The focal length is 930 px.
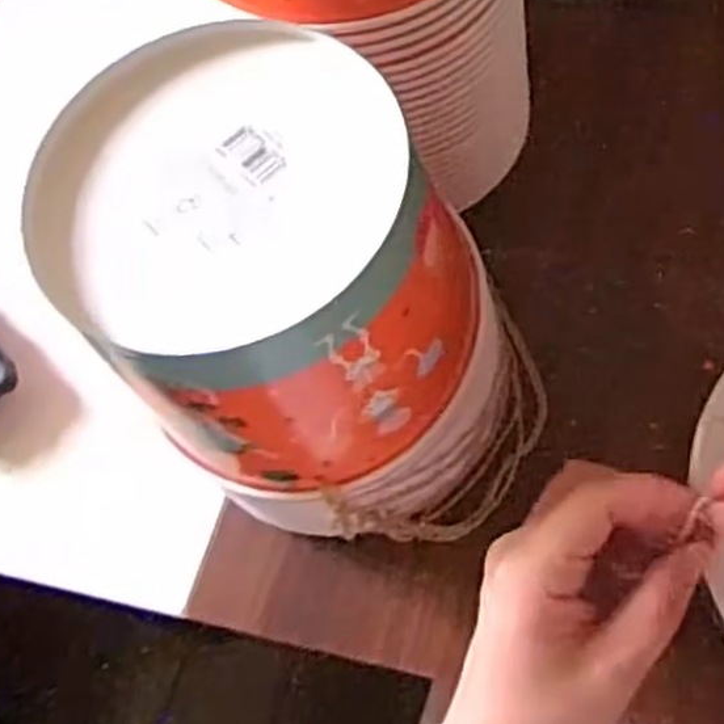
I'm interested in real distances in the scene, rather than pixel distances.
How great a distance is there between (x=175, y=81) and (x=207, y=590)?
0.883 ft

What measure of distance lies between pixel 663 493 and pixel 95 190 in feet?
0.737

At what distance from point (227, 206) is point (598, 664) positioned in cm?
19.8

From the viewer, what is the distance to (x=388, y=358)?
1.185 feet

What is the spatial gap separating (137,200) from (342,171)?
0.241 feet

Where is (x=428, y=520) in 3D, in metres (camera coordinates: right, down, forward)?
(0.036, 0.075, 0.492)

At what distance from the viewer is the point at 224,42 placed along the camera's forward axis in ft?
1.164

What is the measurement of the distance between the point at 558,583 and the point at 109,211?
0.654 ft

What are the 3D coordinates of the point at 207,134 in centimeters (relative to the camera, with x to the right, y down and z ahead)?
(-5.5, -8.4, 34.7)

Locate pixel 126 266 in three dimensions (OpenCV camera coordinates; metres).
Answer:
(-0.077, -0.035, 0.335)

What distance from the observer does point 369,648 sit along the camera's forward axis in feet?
1.629

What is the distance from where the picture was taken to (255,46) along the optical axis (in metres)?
0.350

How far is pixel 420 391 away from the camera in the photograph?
0.399 metres

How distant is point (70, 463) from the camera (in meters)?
0.566

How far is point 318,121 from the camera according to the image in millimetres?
339

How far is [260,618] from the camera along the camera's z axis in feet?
1.683

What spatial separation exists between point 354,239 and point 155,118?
0.314 feet

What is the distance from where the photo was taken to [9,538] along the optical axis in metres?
0.545
